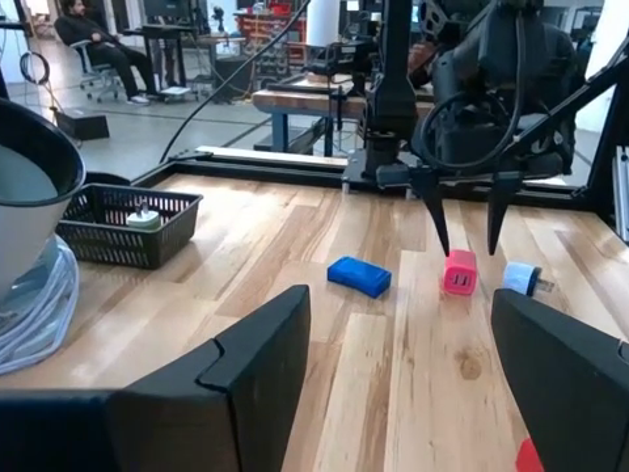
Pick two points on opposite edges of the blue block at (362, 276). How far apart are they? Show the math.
Physical size: about 6.6 cm
Edges: (330, 265), (388, 286)
Size in pixels = sqrt((388 - 330)^2 + (286 - 265)^2) = 62 px
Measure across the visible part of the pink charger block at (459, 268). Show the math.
Physical size: about 4.6 cm
Edges: (459, 251), (459, 294)
Size in pixels = 294 - 251 = 43 px
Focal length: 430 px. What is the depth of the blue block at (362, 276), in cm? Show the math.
Depth = focal length * physical size / size in pixels = 430 * 6.6 / 62 = 45.8 cm
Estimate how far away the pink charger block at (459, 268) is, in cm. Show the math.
Depth = focal length * physical size / size in pixels = 430 * 4.6 / 43 = 46.0 cm
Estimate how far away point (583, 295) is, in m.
0.47
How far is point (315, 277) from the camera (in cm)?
46.8
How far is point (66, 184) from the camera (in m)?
0.32
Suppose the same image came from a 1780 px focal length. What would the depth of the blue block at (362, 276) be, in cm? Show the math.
Depth = focal length * physical size / size in pixels = 1780 * 6.6 / 62 = 189.5 cm
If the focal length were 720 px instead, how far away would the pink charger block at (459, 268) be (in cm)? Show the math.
Depth = focal length * physical size / size in pixels = 720 * 4.6 / 43 = 77.0 cm
